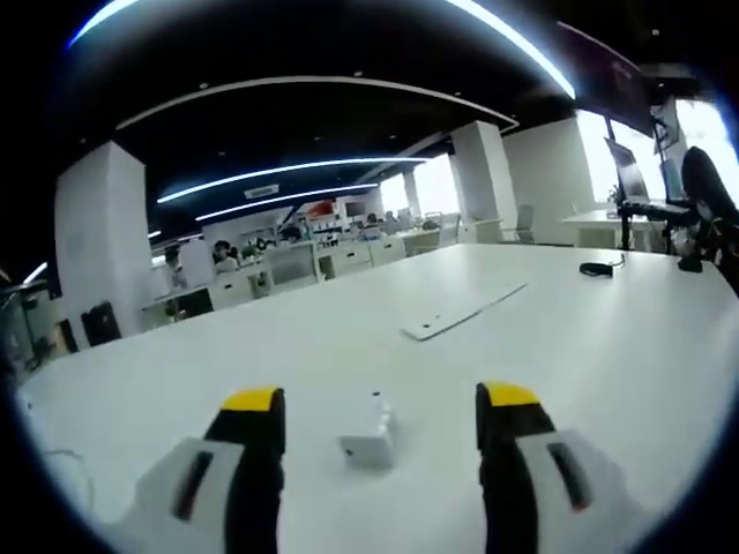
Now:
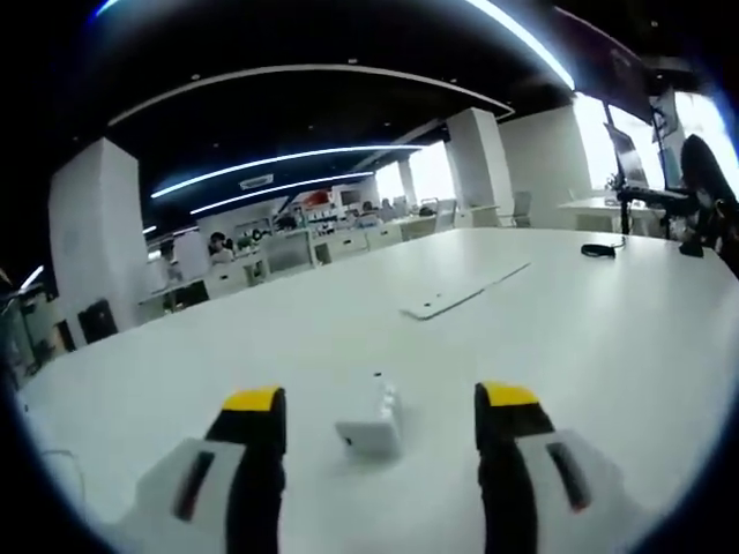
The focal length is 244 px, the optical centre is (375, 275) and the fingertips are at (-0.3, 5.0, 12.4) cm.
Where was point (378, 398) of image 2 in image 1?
[375, 416]
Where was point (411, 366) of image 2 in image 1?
[408, 385]
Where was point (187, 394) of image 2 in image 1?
[193, 403]
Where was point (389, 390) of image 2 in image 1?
[386, 409]
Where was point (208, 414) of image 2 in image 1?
[208, 416]
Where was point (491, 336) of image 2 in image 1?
[486, 357]
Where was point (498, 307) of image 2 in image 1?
[496, 328]
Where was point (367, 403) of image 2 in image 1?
[365, 419]
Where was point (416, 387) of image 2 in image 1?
[413, 405]
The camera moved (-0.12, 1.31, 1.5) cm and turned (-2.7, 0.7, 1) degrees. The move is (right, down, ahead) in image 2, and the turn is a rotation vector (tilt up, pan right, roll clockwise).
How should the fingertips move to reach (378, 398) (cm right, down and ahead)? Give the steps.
Match in image 1: (375, 416)
Lens distortion: too large to triangulate
Estimated depth ≈ 13.4 cm
Right of the camera ≈ 0.2 cm
Down from the camera ≈ 7.4 cm
Offset = (right, down, depth) - fingertips = (0.2, 7.4, 13.4) - (-0.3, 5.0, 12.4) = (0.5, 2.4, 1.0) cm
If I closed now, would that point be between the fingertips? no
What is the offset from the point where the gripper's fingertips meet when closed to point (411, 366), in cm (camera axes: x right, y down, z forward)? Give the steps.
Match in image 1: (408, 385)
Lens distortion: small
Without the rotation = (408, 385) rotated by (2.7, -0.7, -1) degrees = (406, 371)
Parallax in x = 406 - 411 = -5 px, too small to triangulate
Estimated depth ≈ 22.0 cm
Right of the camera ≈ 3.5 cm
Down from the camera ≈ 8.7 cm
Offset = (right, down, depth) - fingertips = (3.5, 8.7, 22.0) - (-0.3, 5.0, 12.4) = (3.8, 3.7, 9.6) cm
If I closed now, would that point be between the fingertips? no
